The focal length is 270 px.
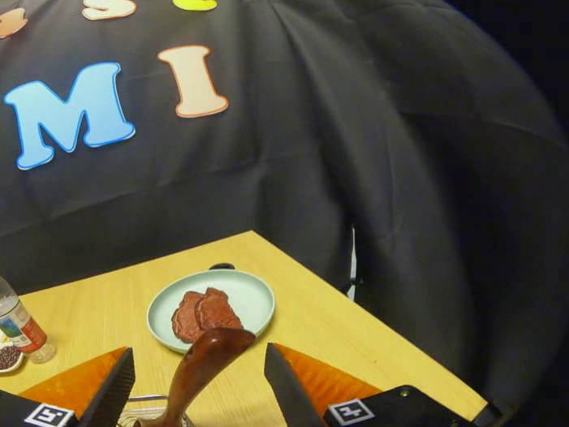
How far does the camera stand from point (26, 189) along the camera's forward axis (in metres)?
0.431

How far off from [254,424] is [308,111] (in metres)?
0.809

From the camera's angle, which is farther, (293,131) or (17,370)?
(293,131)

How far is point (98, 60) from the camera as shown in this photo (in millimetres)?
483

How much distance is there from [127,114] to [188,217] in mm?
375

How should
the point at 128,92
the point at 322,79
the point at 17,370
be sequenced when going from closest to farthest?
the point at 17,370 → the point at 128,92 → the point at 322,79

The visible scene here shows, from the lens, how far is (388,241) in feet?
2.209

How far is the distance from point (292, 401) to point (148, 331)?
32.8cm

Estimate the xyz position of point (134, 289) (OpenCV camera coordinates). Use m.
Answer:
(-0.286, 0.169, 0.427)

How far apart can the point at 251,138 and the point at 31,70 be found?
0.728 meters

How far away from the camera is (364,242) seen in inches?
28.30

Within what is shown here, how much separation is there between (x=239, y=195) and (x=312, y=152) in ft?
0.865

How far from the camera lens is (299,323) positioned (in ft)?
1.088

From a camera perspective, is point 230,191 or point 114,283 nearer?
point 114,283

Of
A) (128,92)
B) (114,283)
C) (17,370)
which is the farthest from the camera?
(128,92)

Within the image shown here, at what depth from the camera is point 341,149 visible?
69.5 centimetres

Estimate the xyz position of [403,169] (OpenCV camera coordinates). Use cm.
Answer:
(32.6, -13.6, 63.8)

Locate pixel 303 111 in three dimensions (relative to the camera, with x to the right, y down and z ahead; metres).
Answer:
(0.080, -0.343, 0.736)

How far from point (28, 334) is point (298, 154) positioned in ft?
2.608

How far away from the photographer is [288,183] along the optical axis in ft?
2.533

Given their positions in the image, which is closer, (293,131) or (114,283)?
(114,283)

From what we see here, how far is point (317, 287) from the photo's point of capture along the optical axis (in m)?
0.405

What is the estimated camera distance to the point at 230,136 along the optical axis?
0.707m
